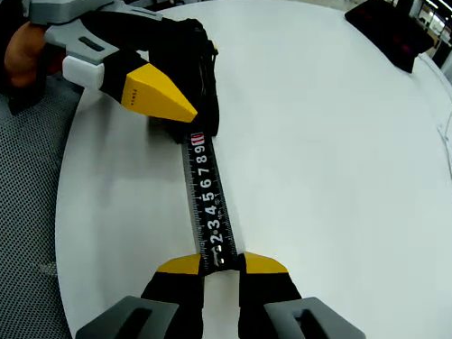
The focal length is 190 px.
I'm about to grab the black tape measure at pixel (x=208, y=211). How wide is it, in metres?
Approximately 0.021 m.
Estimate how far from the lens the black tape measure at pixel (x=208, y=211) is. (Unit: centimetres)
Approximately 11.5 cm.
